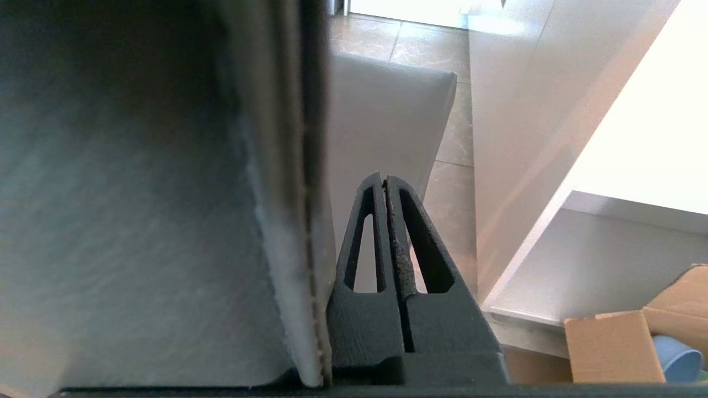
The spot at pixel [630, 367] appears at a camera distance of 0.521 m.
The distance between the camera and the spot at pixel [676, 314] comes out to 0.527 m.
The z-distance from the camera to the spot at pixel [542, 375] is 0.654 m.
